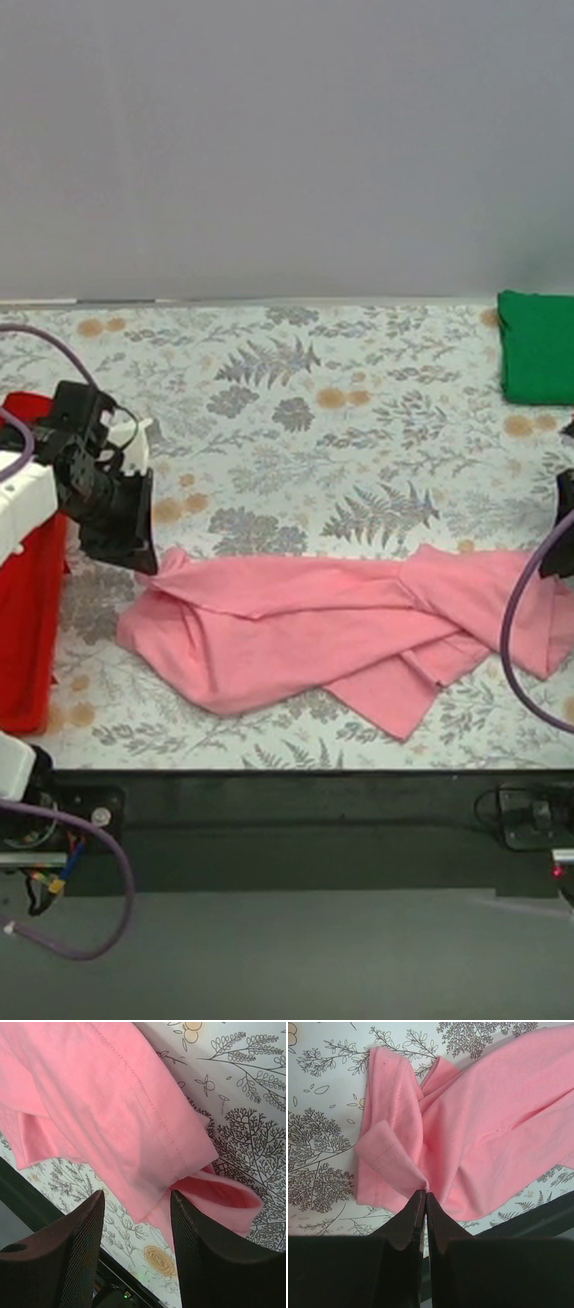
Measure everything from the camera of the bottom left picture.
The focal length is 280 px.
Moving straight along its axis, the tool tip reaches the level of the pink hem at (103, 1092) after 0.062 m.
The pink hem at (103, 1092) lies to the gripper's left.
